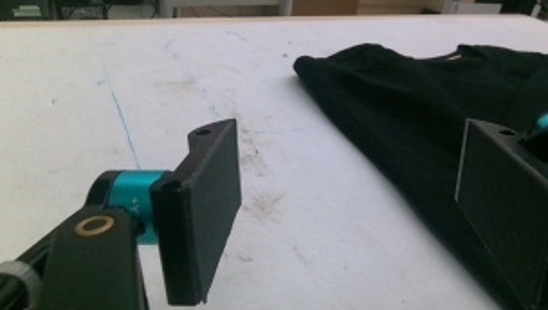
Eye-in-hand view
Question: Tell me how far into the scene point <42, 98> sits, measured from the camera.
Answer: 9.8 in

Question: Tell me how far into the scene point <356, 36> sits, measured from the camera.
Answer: 16.3 in

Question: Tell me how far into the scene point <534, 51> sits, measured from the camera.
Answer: 17.7 in

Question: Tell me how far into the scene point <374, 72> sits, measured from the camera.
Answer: 12.2 in

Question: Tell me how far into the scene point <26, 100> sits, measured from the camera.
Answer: 9.7 in

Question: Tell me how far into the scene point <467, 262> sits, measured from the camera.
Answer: 6.6 in

